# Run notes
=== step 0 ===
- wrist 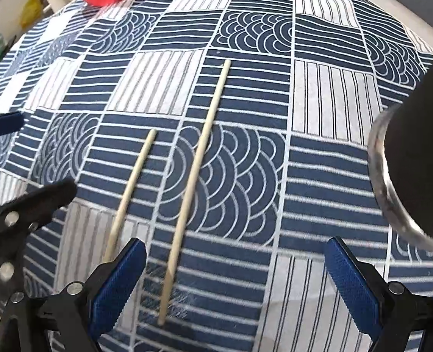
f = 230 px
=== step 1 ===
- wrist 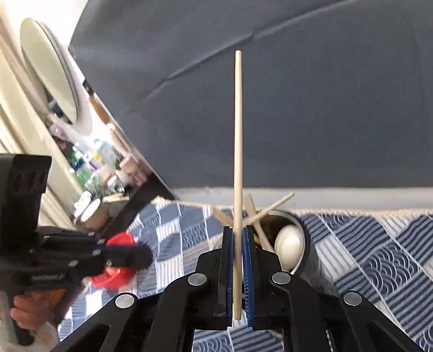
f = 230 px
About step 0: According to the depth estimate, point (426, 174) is 0.082 metres from the camera.
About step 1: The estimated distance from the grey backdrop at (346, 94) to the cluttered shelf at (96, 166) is 1.032 metres.
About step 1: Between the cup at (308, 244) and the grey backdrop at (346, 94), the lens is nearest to the cup.
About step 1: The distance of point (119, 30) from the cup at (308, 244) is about 0.525 metres.
